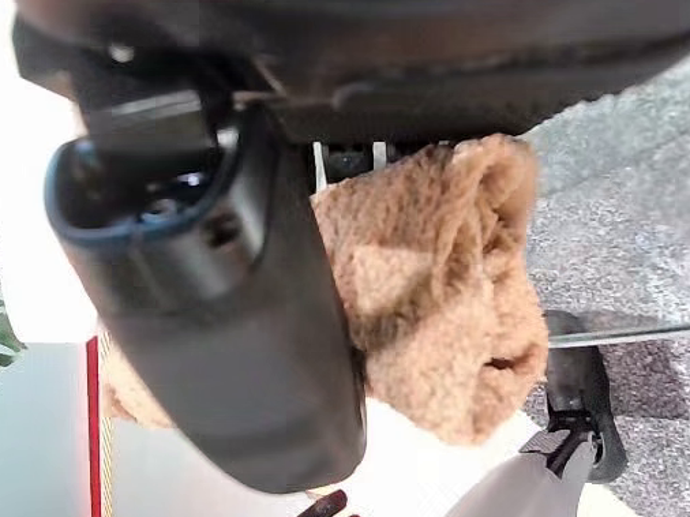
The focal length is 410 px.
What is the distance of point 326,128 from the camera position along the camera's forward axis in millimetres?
71

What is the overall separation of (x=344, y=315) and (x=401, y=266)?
0.053 ft

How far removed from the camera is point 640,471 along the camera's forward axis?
1.696 ft

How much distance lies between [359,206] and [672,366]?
57.7cm

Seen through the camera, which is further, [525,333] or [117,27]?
[525,333]

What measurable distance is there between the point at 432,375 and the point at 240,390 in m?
0.04

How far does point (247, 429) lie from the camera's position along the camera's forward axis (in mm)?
79

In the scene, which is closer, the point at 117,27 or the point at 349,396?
the point at 117,27

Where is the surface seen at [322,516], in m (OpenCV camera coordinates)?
(-0.018, 0.204, 0.332)

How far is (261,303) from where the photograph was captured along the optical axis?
0.213 feet

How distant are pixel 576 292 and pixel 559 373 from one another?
0.11m

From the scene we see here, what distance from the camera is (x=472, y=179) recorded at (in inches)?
2.93

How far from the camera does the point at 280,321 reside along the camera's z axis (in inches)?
2.68

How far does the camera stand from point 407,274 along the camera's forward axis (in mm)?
83

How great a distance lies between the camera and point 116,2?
0.05m

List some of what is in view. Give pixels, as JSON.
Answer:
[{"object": "cloth", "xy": [442, 284]}]

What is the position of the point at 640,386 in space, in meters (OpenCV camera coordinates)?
(0.379, 0.164, 0.511)

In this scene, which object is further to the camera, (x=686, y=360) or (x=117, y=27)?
(x=686, y=360)
